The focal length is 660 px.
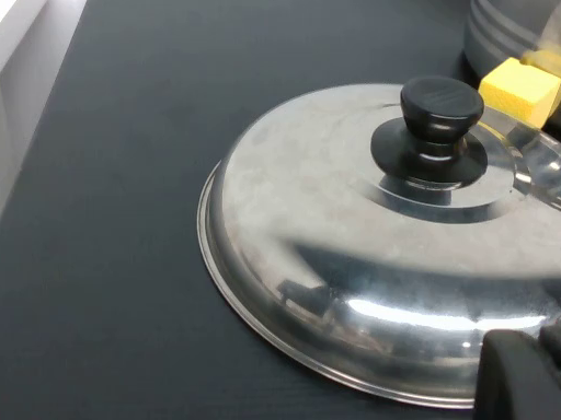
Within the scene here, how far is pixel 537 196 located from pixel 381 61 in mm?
231

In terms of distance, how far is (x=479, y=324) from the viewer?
0.868 ft

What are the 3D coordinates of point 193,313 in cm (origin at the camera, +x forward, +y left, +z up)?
(30.2, 4.0, -4.8)

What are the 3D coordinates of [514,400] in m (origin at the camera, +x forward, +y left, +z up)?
(0.089, -0.031, -0.025)

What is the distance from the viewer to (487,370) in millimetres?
108

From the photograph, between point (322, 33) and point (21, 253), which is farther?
point (322, 33)

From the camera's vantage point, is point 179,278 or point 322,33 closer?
point 179,278

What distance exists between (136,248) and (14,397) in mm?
94

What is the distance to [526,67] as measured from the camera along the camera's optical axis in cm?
43.9

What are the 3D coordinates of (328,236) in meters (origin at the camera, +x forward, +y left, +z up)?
(0.289, -0.021, -0.012)

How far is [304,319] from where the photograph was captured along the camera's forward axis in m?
0.284

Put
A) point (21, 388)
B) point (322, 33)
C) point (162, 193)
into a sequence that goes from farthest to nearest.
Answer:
point (322, 33) > point (162, 193) > point (21, 388)

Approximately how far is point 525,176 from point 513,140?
0.119 ft

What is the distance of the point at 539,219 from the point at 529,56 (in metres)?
0.187

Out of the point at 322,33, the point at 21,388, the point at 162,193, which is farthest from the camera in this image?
the point at 322,33

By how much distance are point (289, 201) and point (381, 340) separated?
0.077 m

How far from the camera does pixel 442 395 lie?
0.276 meters

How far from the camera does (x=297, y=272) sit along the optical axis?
0.285 metres

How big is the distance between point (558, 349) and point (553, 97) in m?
0.367

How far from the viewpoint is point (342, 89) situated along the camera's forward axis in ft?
1.299

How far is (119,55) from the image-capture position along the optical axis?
0.487 metres

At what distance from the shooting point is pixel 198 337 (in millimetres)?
292

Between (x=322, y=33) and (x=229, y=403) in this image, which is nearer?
(x=229, y=403)
